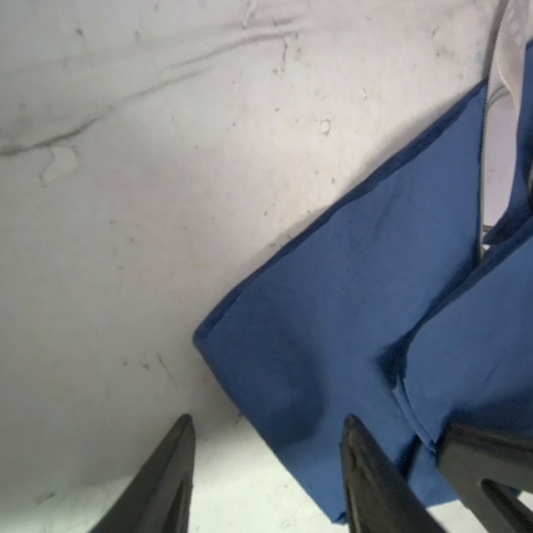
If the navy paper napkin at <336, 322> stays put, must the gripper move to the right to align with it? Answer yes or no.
Yes

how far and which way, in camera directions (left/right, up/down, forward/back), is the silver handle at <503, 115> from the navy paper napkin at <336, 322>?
Right 68 millimeters, up 73 millimeters, forward 13 millimeters

